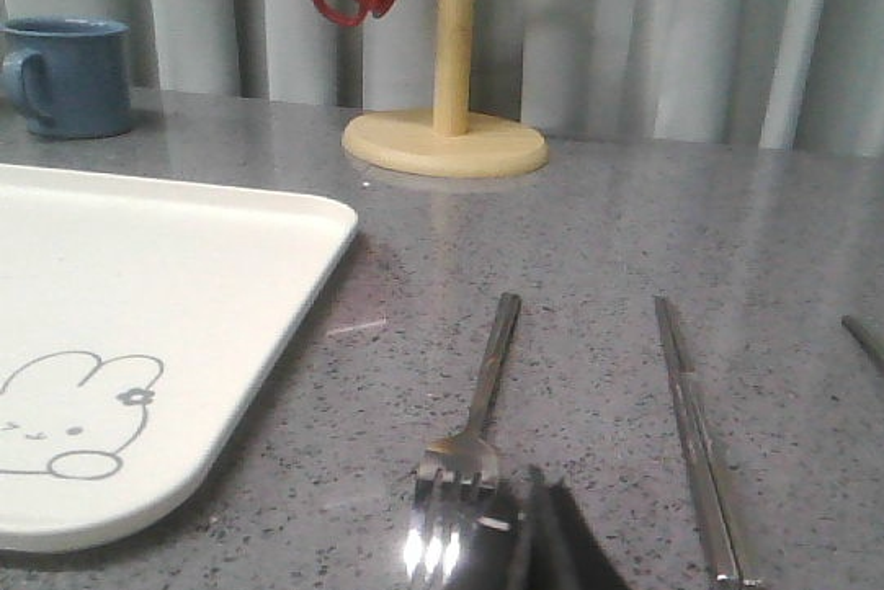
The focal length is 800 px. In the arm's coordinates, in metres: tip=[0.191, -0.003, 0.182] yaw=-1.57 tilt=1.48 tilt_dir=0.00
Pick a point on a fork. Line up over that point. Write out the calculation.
Fork: pixel (476, 420)
Spot straight below the gripper: below the picture
Error right in the picture ≈ -0.017 m
Error up in the picture ≈ 0.144 m
Picture right, in the arm's axes = (cos(yaw), sin(yaw)) = (cos(-1.57), sin(-1.57)) = (0.001, -1.000)
Picture up, in the arm's axes = (-sin(yaw), cos(yaw)) = (1.000, 0.001)
Move = error right · picture right + error up · picture up = -0.017 · (0.001, -1.000) + 0.144 · (1.000, 0.001) = (0.144, 0.017) m
Goal = tip + move = (0.191, -0.003) + (0.144, 0.017) = (0.335, 0.014) m
Distance to move = √(0.144² + 0.017²) = 0.145 m
Lined up before moving (within 0.02 m)? 0.145 ≥ 0.02, so no
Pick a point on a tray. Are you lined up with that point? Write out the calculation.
Tray: pixel (146, 335)
Spot straight below the gripper: below the picture
Error right in the picture ≈ -0.146 m
Error up in the picture ≈ 0.187 m
Picture right, in the arm's axes = (cos(yaw), sin(yaw)) = (cos(-1.57), sin(-1.57)) = (0.001, -1.000)
Picture up, in the arm's axes = (-sin(yaw), cos(yaw)) = (1.000, 0.001)
Move = error right · picture right + error up · picture up = -0.146 · (0.001, -1.000) + 0.187 · (1.000, 0.001) = (0.187, 0.146) m
Goal = tip + move = (0.191, -0.003) + (0.187, 0.146) = (0.378, 0.143) m
Distance to move = √(0.187² + 0.146²) = 0.237 m
Lined up (within 0.02 m)? 0.237 ≥ 0.02, so no
